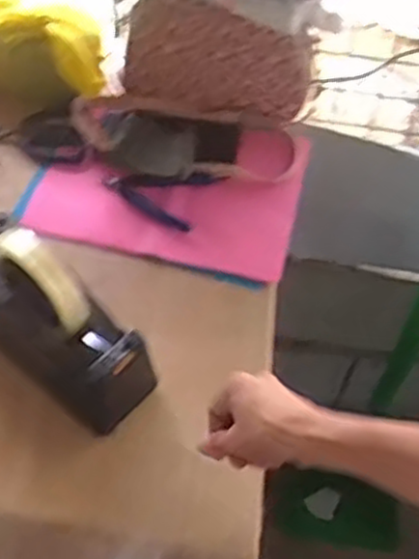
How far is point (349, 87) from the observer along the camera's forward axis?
40.63 inches

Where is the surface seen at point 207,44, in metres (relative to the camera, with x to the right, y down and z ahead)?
(-0.003, -0.267, 0.863)

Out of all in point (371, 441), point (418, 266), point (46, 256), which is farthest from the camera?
point (418, 266)

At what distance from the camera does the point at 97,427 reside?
2.222 ft

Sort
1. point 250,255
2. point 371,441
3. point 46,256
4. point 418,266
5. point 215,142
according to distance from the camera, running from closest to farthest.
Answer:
point 371,441
point 46,256
point 250,255
point 215,142
point 418,266

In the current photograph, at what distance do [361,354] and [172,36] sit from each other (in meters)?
0.789

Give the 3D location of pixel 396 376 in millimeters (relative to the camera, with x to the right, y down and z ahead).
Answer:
(373, 193, 1500)

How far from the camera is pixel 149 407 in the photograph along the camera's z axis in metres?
0.691

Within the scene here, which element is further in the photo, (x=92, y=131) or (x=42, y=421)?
(x=92, y=131)

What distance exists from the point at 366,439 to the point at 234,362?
21.8cm

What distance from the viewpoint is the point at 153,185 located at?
84.7cm

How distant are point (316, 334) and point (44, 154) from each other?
699mm

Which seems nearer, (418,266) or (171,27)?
(171,27)

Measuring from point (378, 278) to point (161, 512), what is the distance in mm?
772

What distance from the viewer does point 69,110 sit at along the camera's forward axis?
0.923m

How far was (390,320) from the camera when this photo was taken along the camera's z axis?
137.7cm

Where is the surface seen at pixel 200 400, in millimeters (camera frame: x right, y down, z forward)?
(-8, 111, 693)

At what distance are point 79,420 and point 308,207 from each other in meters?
0.630

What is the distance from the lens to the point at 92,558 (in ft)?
1.966

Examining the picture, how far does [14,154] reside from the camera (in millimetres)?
876

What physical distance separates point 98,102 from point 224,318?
13.77 inches

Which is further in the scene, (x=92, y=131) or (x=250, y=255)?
(x=92, y=131)

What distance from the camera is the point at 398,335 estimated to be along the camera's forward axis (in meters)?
1.420
